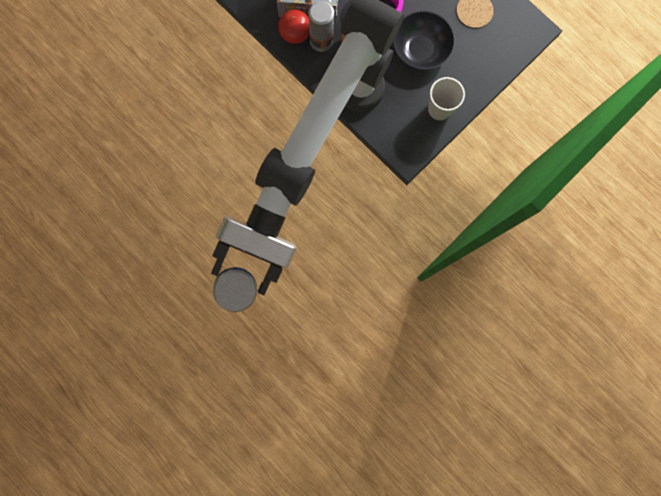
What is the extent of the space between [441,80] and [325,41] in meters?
0.271

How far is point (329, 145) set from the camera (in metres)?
2.185

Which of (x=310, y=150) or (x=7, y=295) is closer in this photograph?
(x=310, y=150)

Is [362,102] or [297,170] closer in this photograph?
[297,170]

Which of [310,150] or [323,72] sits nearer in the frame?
[310,150]

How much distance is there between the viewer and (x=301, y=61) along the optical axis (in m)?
1.447

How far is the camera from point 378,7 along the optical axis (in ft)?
3.672

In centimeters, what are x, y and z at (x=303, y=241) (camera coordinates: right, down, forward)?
(-9.1, -2.1, 213.6)

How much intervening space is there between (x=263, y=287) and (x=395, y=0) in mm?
736

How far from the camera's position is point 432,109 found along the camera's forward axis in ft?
4.535

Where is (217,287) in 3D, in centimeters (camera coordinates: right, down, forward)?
(-21.7, 7.6, 122.0)

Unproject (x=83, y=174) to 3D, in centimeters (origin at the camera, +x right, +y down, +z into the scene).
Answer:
(-84.2, -25.0, 216.0)

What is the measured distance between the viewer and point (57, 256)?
6.952ft

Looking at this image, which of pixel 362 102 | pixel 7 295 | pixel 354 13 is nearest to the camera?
pixel 354 13

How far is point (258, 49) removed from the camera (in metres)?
2.232

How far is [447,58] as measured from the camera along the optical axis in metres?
1.406

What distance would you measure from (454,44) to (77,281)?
1.435 metres

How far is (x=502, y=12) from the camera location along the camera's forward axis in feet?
4.823

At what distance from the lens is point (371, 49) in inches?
45.00

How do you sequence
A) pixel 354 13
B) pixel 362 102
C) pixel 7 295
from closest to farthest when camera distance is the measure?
pixel 354 13, pixel 362 102, pixel 7 295

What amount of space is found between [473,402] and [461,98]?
110.4 centimetres

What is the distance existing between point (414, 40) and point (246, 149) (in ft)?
2.894

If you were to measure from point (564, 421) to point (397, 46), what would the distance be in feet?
4.415
